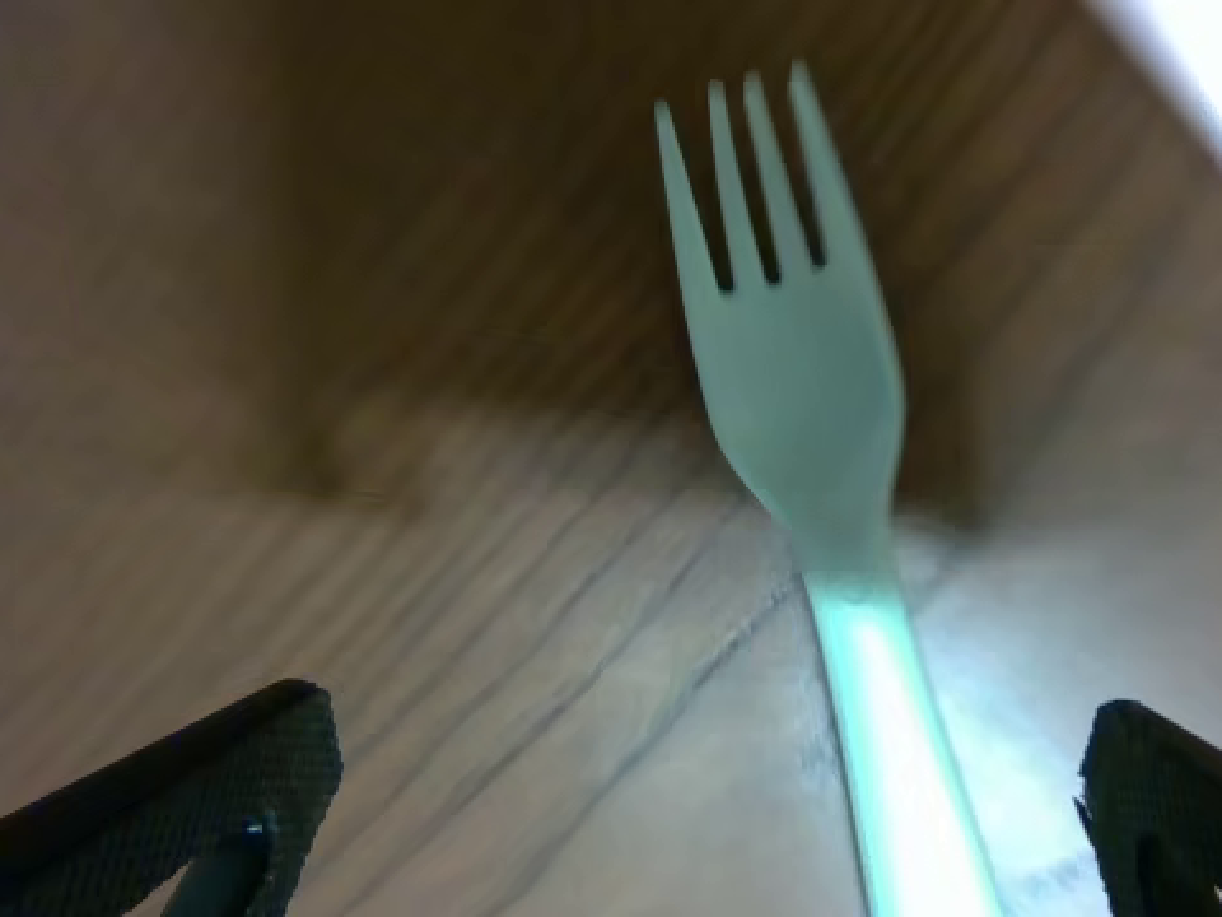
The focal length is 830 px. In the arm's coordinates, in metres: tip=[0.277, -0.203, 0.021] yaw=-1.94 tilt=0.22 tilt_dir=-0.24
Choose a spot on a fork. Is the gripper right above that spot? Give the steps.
Fork: at (793, 334)
Going straight down, the gripper lands at: (708, 644)
Offset right in the picture: about 0.012 m
Offset up in the picture: about 0.046 m
Picture right, in the arm's axes = (cos(yaw), sin(yaw)) = (cos(-1.94), sin(-1.94)) = (-0.361, -0.933)
Picture up, in the arm's axes = (-sin(yaw), cos(yaw)) = (0.933, -0.361)
Move = offset right * picture right + offset up * picture up = 0.012 * (-0.361, -0.933) + 0.046 * (0.933, -0.361) = (0.039, -0.028) m
Goal = tip + move = (0.277, -0.203) + (0.039, -0.028) = (0.316, -0.231) m
Distance to move = sqrt(0.039^2 + (-0.028)^2) = 0.048 m
Lined up (within 0.02 m)? 0.048 >= 0.02, so no
